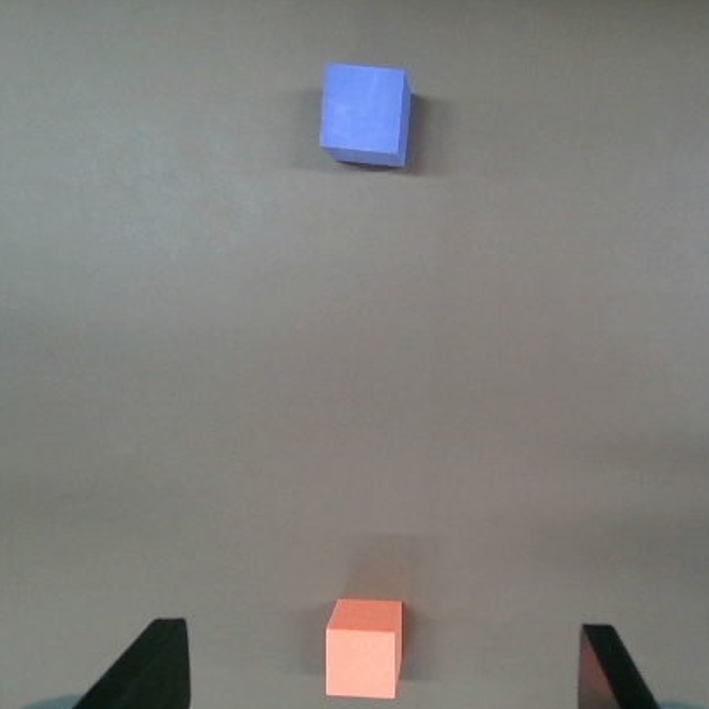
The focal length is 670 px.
### Judging by the image, how wide do you think the bright orange block at (364, 648) is? Roughly is fine. Answer in a sentence.
From the image, the width of the bright orange block at (364, 648) is estimated at 7 centimeters.

### How far does the bright orange block at (364, 648) lie from the point of view of this shot? Roughly is fine. Answer in a sentence.
The bright orange block at (364, 648) lies at roughly 57 centimeters from the camera.

### Range to the violet-purple block at (364, 112)? Roughly is fine. Answer in a sentence.
The violet-purple block at (364, 112) sits 49 centimeters from the camera.

